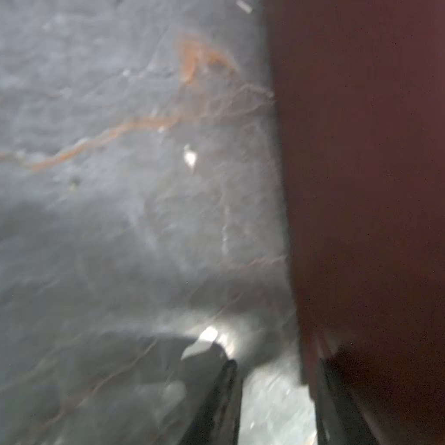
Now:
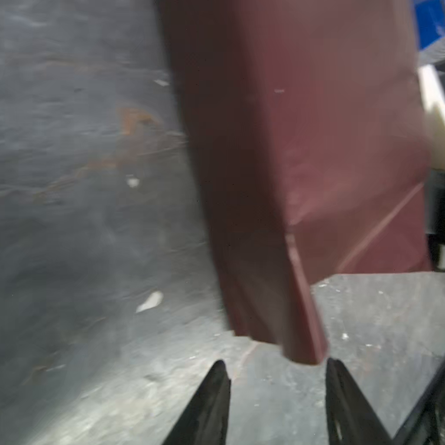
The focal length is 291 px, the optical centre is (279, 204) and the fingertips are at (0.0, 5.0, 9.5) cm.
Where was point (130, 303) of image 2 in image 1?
[171, 343]
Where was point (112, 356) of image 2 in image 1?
[138, 426]
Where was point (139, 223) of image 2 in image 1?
[194, 223]
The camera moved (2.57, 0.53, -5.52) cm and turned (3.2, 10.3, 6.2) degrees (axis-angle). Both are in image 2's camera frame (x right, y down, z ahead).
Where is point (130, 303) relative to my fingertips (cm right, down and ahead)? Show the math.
Match in image 1: (171, 343)
Lens distortion: small
Without the rotation = (171, 343) rotated by (-3.2, -10.3, -6.2) degrees = (121, 392)
Shift in y = 392 - 303 = 89 px
Pixels from centre = 392 - 204 = 188 px
Depth = (focal length × move down - pixels from centre × move ahead) / shift = (291 × 0.53 - 188 × (-5.52)) / 89 = (154.23 - (-1037.76)) / 89 = 1191.99 / 89 = 13.4 cm
Right of the camera ≈ -6.9 cm
Down from the camera ≈ 4.2 cm
From the fingertips = (right, down, depth) - fingertips = (-6.9, 4.2, 13.4) - (0.0, 5.0, 9.5) = (-6.9, -0.8, 3.9) cm
Between the fingers? no
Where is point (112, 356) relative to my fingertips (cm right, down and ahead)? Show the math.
Match in image 1: (138, 426)
Lens distortion: small
Without the rotation = (138, 426) rotated by (-3.2, -10.3, -6.2) degrees = (88, 499)
Shift in y = 499 - 356 = 143 px
Pixels from centre = 499 - 204 = 295 px
Depth = (focal length × move down - pixels from centre × move ahead) / shift = (291 × 0.53 - 295 × (-5.52)) / 143 = (154.23 - (-1628.4)) / 143 = 1782.63 / 143 = 12.5 cm
Right of the camera ≈ -7.2 cm
Down from the camera ≈ 6.1 cm
From the fingertips = (right, down, depth) - fingertips = (-7.2, 6.1, 12.5) - (0.0, 5.0, 9.5) = (-7.2, 1.1, 3.0) cm
Between the fingers? no
